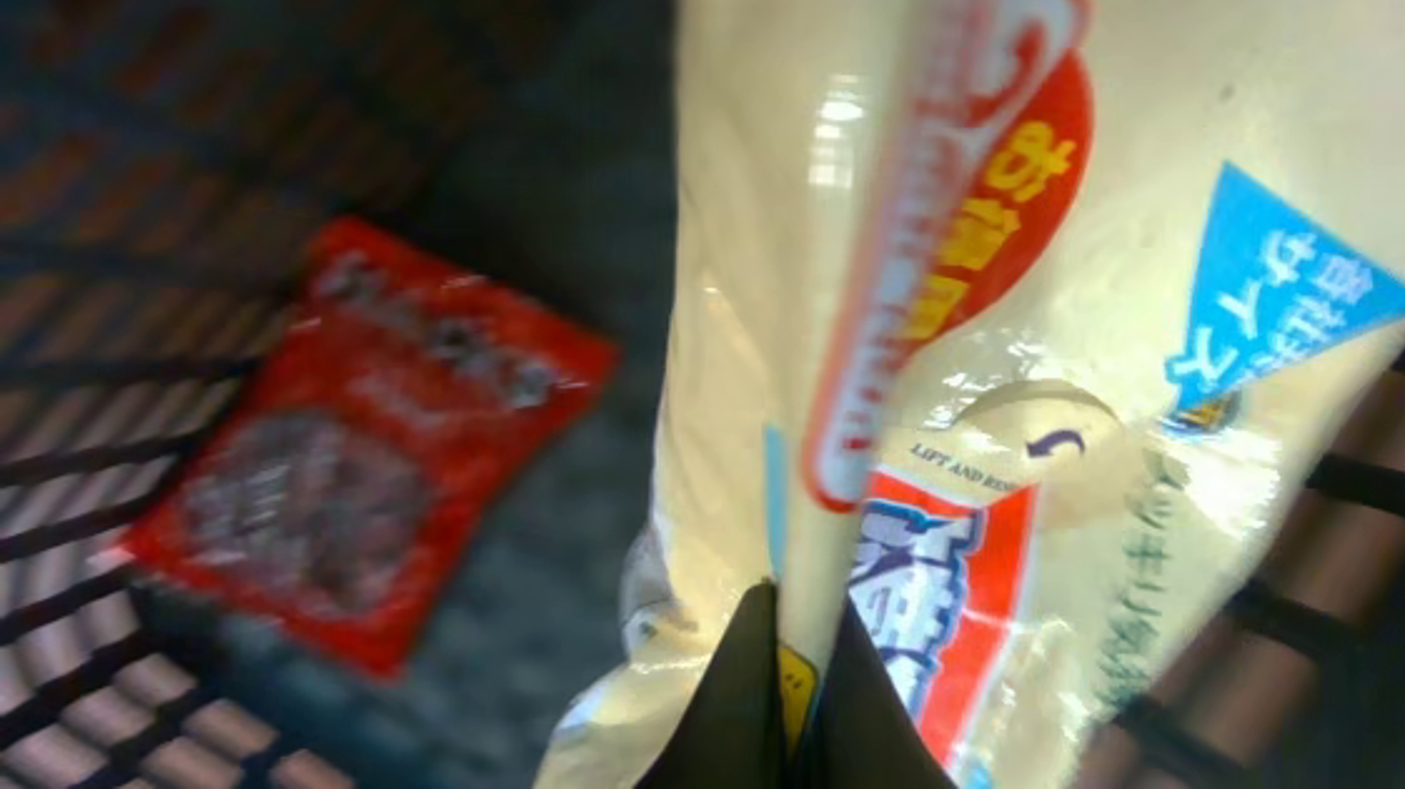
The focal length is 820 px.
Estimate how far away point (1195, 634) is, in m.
0.188
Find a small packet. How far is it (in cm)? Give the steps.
Position in the image: (427, 376)
Edges: (261, 615), (480, 278)
Apparent size = √((480 - 261)² + (615 - 278)²) = 402 px
True size ≈ 15.1 cm
Distance = focal length · true size / apparent size = 820 · 15.1 / 402 = 30.8 cm
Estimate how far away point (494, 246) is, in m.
0.329
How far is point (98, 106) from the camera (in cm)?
16.3
